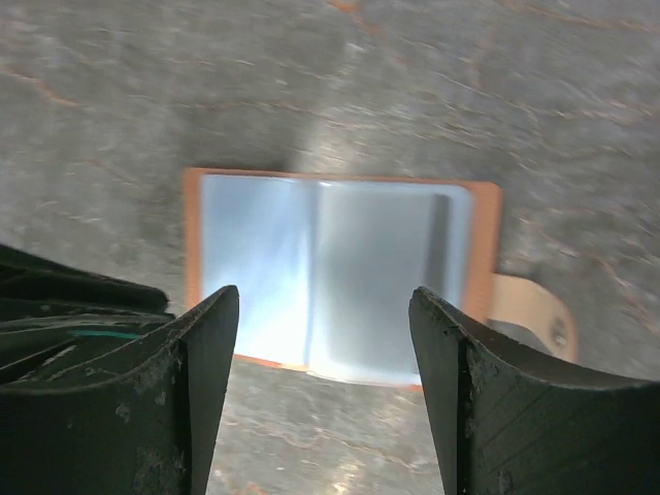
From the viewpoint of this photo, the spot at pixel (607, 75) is 16.2 cm away.
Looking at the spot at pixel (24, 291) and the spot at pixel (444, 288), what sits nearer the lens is the spot at pixel (24, 291).
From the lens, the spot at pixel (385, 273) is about 19.3 cm away.
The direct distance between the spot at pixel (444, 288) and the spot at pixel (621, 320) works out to 7.6 cm.
